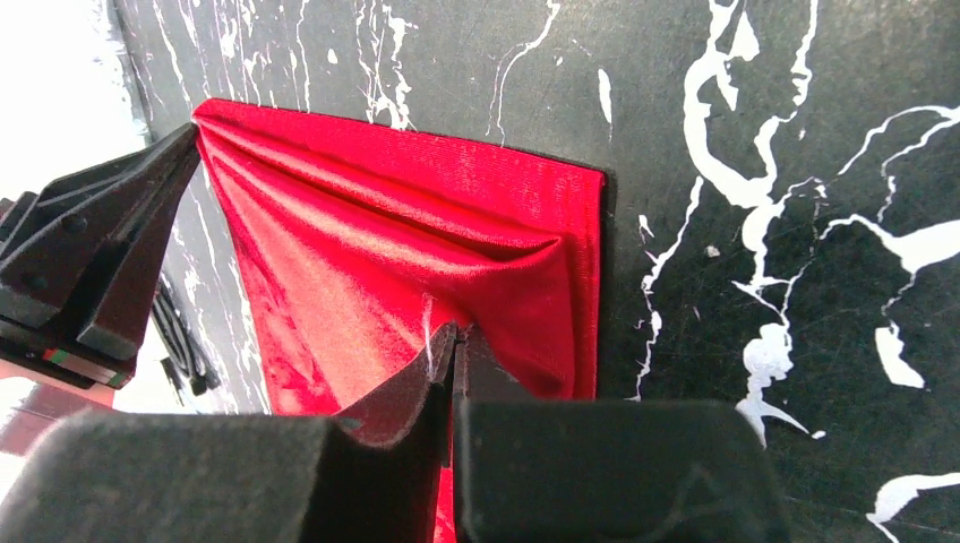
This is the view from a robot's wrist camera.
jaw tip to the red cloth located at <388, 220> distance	4.6 centimeters
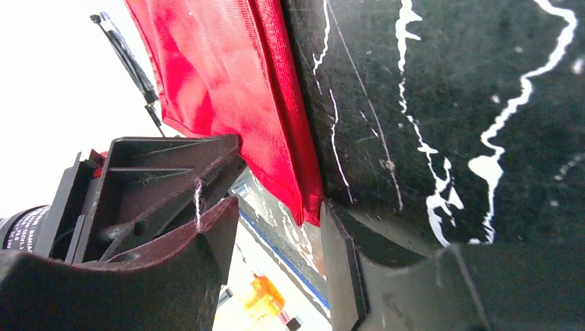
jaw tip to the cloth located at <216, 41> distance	8.3 centimeters
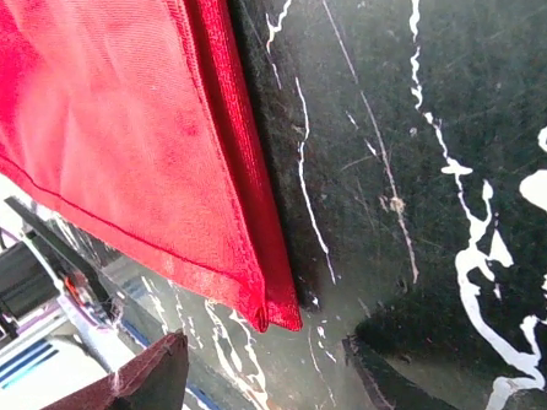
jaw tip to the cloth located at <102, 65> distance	9.6 centimeters
